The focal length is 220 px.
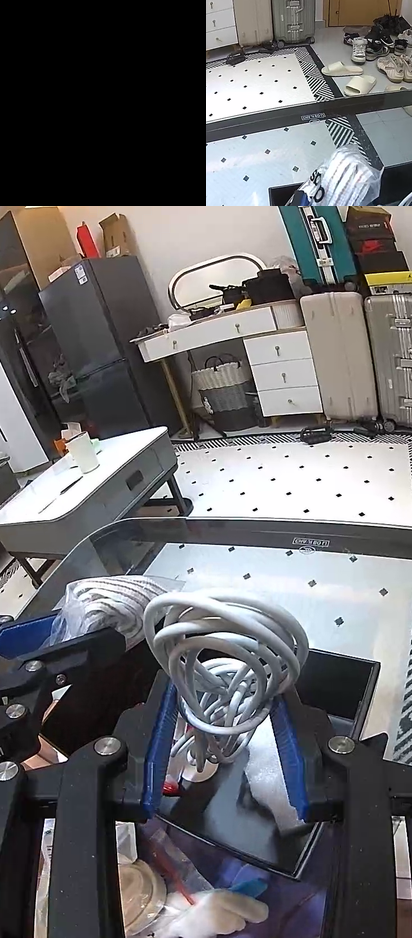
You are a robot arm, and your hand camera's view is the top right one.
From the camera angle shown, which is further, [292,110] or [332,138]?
[332,138]

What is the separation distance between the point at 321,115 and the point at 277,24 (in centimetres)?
151.7

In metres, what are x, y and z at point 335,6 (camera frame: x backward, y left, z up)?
(-2.199, -0.254, 1.043)

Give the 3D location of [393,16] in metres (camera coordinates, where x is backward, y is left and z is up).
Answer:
(-2.232, -0.916, 1.019)

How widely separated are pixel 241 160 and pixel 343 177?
0.827 meters

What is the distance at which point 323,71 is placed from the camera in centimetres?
139.8

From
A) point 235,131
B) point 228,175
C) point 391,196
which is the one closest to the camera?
point 391,196

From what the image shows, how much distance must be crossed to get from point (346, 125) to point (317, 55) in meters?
0.811

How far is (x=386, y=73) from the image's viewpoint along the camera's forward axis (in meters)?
1.356

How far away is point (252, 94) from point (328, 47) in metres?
0.841

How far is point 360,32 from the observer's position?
215.5cm

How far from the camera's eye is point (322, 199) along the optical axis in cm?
9.7

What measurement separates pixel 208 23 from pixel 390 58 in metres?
1.400

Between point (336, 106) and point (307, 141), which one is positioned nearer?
point (336, 106)

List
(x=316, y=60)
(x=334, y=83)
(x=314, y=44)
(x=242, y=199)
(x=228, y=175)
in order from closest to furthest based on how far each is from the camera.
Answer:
(x=242, y=199), (x=228, y=175), (x=334, y=83), (x=316, y=60), (x=314, y=44)

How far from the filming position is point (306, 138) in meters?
0.941

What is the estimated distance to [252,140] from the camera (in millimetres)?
938

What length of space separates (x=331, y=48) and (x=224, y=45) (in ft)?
2.933

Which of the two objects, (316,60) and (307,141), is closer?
(307,141)

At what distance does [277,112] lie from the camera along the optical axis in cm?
38.7

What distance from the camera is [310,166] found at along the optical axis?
814 millimetres

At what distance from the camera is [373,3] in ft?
7.294

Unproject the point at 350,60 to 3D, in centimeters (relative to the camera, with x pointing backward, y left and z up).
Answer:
(-160.0, -29.7, 32.3)
